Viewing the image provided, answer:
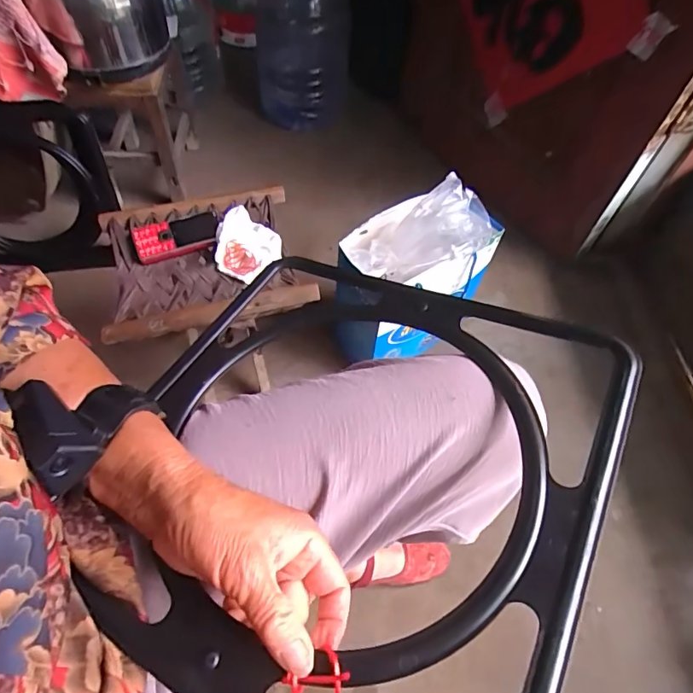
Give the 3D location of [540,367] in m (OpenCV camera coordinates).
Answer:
(0.368, 0.039, 0.924)

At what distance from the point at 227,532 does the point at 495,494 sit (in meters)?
0.209

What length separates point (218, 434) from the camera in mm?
338

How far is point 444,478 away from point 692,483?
702 millimetres

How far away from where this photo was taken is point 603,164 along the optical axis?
3.045 ft

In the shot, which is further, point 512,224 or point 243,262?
point 512,224

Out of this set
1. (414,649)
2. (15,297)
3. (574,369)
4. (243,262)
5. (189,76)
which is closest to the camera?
(414,649)

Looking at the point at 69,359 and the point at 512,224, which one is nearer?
the point at 69,359

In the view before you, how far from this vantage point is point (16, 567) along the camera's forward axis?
20.6 centimetres

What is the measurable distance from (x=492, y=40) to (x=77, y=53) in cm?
88.1

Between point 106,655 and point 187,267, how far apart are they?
50.4cm

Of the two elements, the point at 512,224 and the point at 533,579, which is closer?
the point at 533,579

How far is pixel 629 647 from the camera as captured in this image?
0.702 meters

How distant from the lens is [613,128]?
34.30 inches

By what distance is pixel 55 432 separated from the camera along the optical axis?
0.253m

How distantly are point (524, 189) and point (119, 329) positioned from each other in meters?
0.942

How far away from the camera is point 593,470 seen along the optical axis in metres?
0.297

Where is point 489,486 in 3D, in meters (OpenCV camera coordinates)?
(0.105, 0.103, 0.358)

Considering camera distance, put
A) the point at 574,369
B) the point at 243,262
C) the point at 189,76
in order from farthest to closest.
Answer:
the point at 189,76, the point at 574,369, the point at 243,262

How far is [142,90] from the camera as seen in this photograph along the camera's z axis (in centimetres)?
93.1

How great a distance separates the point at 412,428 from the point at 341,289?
6.57 inches

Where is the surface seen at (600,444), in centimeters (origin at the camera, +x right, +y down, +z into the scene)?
(15.8, 6.1, 30.6)

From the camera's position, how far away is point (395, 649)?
0.858ft
